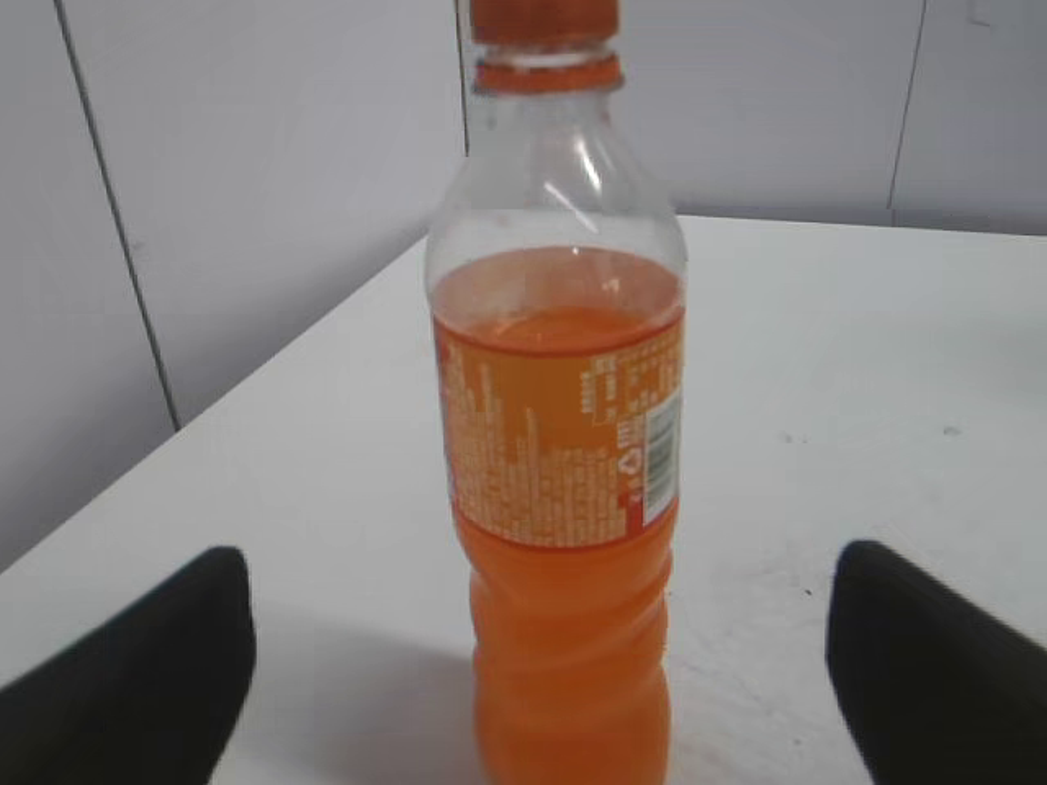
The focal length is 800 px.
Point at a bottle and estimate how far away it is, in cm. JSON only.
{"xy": [558, 257], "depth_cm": 16.5}
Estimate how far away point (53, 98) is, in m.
0.38
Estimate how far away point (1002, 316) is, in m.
0.55
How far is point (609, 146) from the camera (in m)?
0.17
